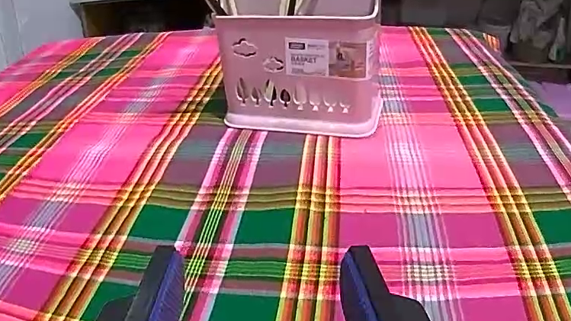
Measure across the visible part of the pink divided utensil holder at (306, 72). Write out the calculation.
Physical size ≈ 14.2 cm
Opposite edges: (219, 51), (377, 52)
Size in pixels = √((377 - 219)² + (52 - 51)²) = 158 px
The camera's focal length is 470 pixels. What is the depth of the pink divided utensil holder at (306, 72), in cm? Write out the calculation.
Depth = focal length · physical size / size in pixels = 470 · 14.2 / 158 = 42.2 cm
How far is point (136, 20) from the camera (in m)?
1.583
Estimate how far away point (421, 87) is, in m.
0.502
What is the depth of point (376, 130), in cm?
42.1
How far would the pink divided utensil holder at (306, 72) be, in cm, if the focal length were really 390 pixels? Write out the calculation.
Depth = focal length · physical size / size in pixels = 390 · 14.2 / 158 = 35.1 cm
